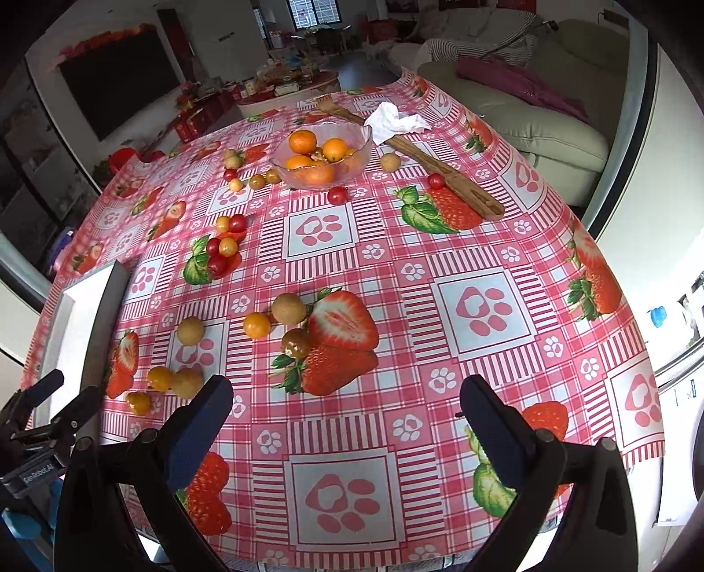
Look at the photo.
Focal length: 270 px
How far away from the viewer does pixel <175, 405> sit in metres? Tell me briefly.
0.195 meters, roughly.

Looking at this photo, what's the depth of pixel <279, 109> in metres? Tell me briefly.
Maybe 0.532 meters.

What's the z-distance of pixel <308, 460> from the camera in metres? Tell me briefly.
I'd estimate 0.159 meters.

